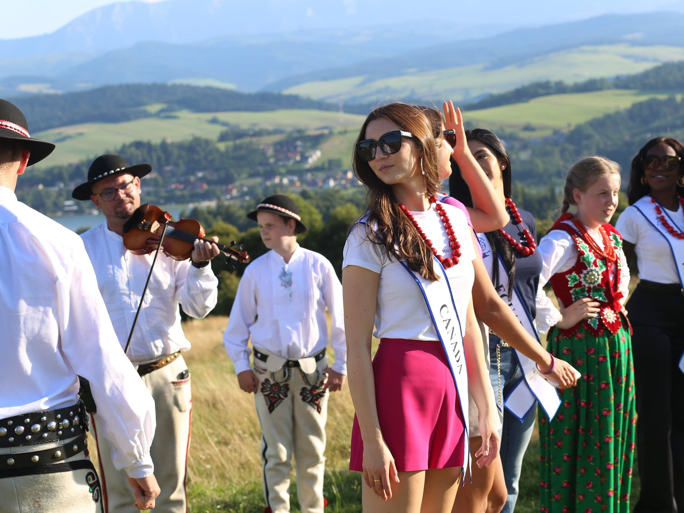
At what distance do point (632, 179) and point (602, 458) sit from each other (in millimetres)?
1958

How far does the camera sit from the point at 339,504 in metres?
5.21

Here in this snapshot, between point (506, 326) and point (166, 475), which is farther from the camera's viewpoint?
point (166, 475)

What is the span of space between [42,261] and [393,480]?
1.35 metres

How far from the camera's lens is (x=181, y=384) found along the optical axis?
424cm

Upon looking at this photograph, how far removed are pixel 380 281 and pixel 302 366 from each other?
8.25ft

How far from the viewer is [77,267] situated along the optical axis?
2351mm

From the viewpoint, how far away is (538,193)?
68035mm

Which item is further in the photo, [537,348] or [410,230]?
[537,348]

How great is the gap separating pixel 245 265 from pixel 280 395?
81.5ft

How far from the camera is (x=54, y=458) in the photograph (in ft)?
7.39

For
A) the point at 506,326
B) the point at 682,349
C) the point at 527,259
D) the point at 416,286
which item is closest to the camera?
the point at 416,286

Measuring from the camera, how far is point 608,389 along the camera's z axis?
12.9 ft

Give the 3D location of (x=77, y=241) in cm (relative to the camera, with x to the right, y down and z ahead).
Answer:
(-89, -5, 236)

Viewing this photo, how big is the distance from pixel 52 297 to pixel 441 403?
1354 millimetres

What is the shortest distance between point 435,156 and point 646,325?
8.61ft

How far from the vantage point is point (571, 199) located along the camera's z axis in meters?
4.25

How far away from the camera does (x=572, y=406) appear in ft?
13.1

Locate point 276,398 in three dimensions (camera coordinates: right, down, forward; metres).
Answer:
(-0.46, 0.99, 4.85)

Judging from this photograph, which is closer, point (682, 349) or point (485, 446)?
point (485, 446)

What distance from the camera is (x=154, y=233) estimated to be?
426 cm

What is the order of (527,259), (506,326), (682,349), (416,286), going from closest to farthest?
(416,286) < (506,326) < (527,259) < (682,349)

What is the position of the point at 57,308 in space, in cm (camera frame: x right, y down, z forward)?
(-94, 17, 233)
